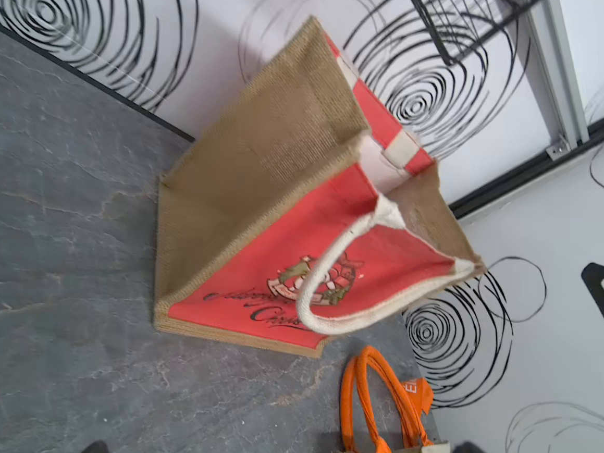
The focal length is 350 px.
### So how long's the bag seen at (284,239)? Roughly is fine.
Roughly 334 mm

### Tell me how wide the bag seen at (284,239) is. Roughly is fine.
Roughly 238 mm

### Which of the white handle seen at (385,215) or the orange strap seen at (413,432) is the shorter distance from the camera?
The white handle

